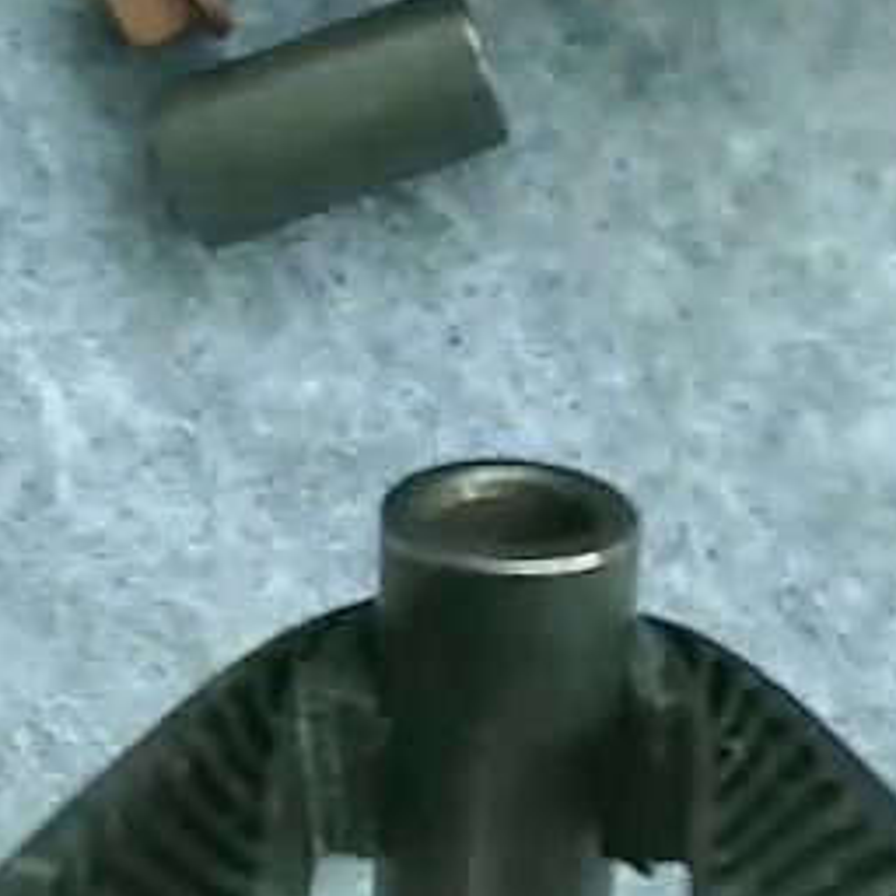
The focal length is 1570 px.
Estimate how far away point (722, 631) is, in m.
0.177
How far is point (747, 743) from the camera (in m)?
0.108
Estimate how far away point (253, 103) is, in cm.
15.9
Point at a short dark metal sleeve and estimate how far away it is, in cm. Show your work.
Position in the image: (509, 561)
Edges: (390, 728), (621, 728)
Apparent size = 621 - 390 = 231 px
Physical size ≈ 1.6 cm
Depth = focal length * physical size / apparent size = 1570 * 1.6 / 231 = 10.9 cm
